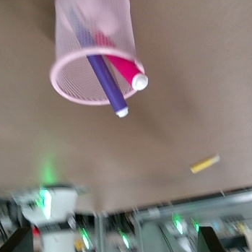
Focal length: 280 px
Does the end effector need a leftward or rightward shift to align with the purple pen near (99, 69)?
left
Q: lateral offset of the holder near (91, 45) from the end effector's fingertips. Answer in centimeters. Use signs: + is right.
-2.4
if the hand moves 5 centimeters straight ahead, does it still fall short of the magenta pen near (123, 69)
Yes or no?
Yes
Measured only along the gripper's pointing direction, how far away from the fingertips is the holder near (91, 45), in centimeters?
7.6
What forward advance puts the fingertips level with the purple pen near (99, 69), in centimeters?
10.3
